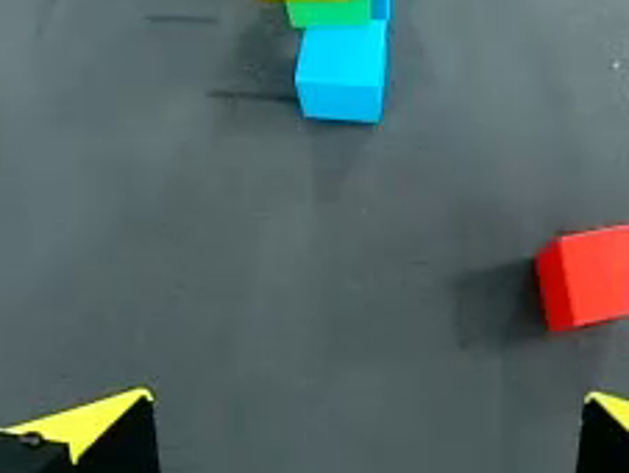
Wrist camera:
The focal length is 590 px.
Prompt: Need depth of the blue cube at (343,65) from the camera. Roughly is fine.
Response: 21 centimetres

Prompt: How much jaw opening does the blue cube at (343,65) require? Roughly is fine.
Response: 3 centimetres

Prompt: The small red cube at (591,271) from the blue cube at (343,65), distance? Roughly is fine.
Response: 11 centimetres

